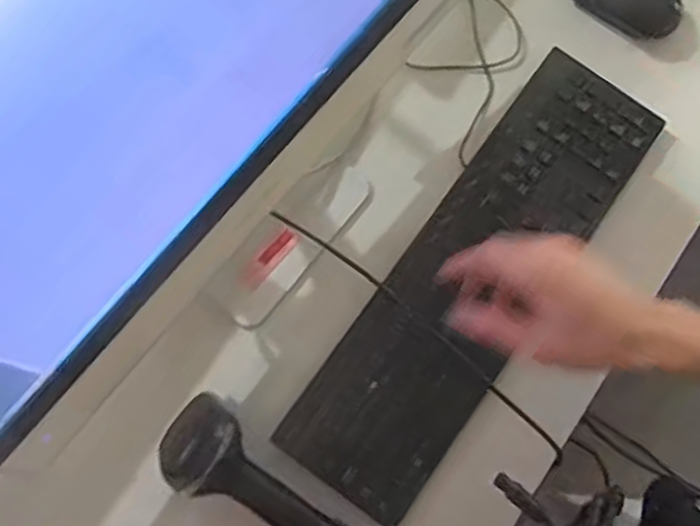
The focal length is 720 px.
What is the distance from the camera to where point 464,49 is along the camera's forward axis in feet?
2.271

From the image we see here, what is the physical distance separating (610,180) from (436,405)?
0.260 m

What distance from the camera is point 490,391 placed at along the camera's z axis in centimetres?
61.4

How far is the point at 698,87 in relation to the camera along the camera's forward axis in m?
0.691

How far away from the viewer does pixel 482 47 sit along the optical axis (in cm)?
69.2

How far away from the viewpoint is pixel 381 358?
0.624 m

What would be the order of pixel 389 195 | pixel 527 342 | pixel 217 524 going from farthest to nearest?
1. pixel 389 195
2. pixel 217 524
3. pixel 527 342

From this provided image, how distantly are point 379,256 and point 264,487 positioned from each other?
0.214 meters

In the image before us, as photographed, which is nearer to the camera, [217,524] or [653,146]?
[217,524]

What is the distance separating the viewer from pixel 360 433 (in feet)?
2.034

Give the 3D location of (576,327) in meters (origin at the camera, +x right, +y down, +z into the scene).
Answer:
(0.154, 0.044, 0.490)

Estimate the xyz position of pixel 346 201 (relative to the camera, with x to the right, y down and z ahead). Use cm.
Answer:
(-0.3, -5.6, 65.8)

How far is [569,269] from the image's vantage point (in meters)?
0.499

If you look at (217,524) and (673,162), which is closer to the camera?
(217,524)

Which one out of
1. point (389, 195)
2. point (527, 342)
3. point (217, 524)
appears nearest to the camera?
point (527, 342)

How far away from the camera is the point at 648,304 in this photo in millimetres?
494

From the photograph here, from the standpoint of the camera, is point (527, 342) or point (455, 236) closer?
point (527, 342)

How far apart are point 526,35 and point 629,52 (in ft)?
0.338

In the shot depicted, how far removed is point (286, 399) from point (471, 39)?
1.257 feet

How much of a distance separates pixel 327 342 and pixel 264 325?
6.3 centimetres

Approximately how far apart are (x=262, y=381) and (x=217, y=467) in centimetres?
9.1

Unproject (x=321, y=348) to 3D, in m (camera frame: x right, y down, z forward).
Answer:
(-0.025, 0.074, 0.629)

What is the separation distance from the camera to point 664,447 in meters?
0.674
